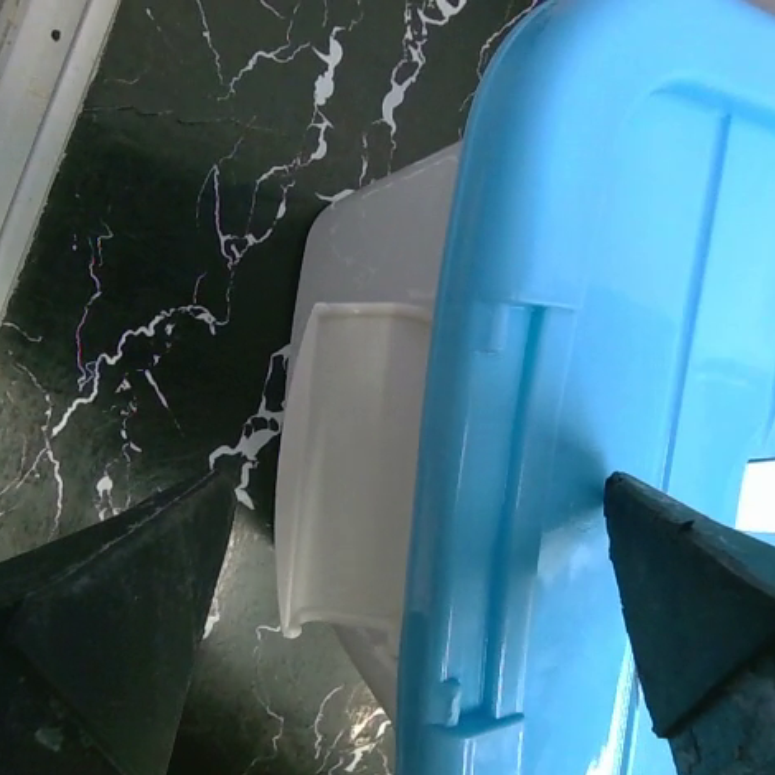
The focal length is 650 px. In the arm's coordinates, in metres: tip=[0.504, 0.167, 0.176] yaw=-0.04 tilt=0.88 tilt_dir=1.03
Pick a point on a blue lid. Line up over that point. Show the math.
Blue lid: pixel (695, 248)
Spot straight below the gripper: (412, 485)
Error right in the image ~ 0.063 m
Error up in the image ~ 0.056 m
Image right, in the arm's axes = (cos(yaw), sin(yaw)) = (cos(-0.04), sin(-0.04)) = (0.999, -0.040)
Image up, in the arm's axes = (-sin(yaw), cos(yaw)) = (0.040, 0.999)
Move = error right * image right + error up * image up = 0.063 * (0.999, -0.040) + 0.056 * (0.040, 0.999) = (0.065, 0.053) m
New position = tip + move = (0.504, 0.167) + (0.065, 0.053) = (0.569, 0.220) m
Distance to move = sqrt(0.065**2 + 0.053**2) = 0.084 m
Lined up to begin with (within 0.02 m)? 0.084 >= 0.02, so no
